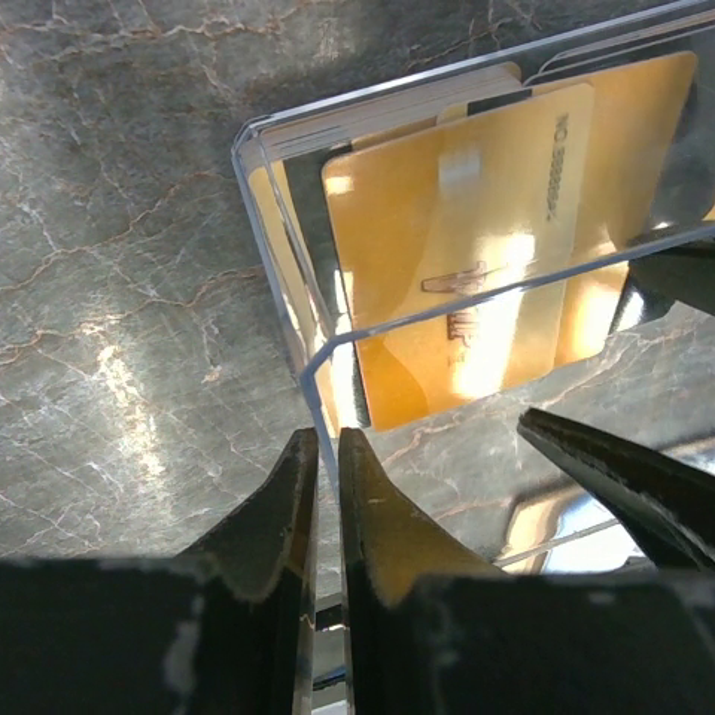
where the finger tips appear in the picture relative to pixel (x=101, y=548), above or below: above
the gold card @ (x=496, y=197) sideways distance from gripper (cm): 3 right
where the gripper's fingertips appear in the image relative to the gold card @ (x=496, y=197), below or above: below
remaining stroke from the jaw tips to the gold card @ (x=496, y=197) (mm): 29
